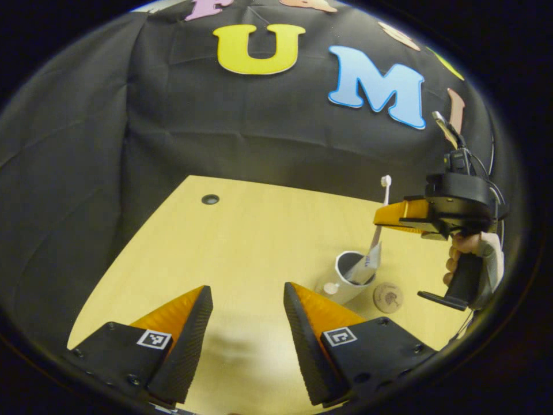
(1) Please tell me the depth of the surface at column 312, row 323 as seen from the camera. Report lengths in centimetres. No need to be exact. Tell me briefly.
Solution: About 9 centimetres from the camera.
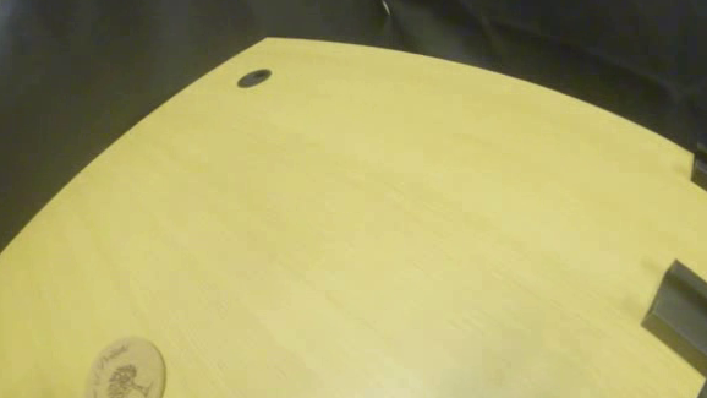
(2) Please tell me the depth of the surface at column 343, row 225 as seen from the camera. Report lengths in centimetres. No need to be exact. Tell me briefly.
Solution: About 31 centimetres from the camera.
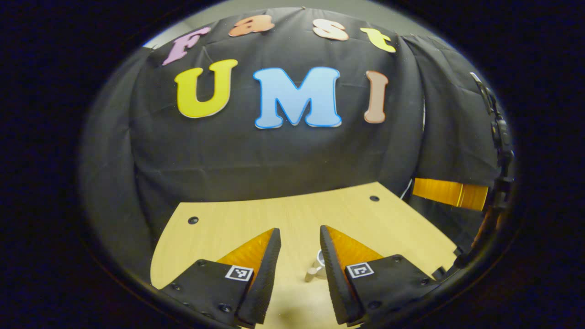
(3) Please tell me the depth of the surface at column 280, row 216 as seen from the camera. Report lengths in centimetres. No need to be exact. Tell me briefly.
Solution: About 64 centimetres from the camera.
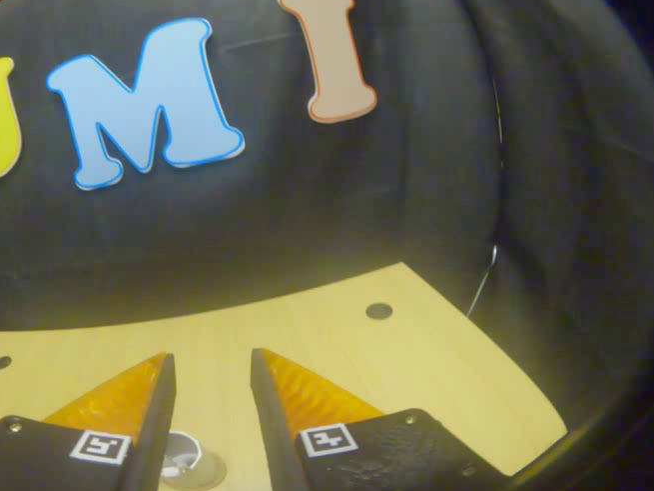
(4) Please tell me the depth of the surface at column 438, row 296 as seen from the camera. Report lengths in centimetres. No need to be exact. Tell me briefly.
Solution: About 62 centimetres from the camera.
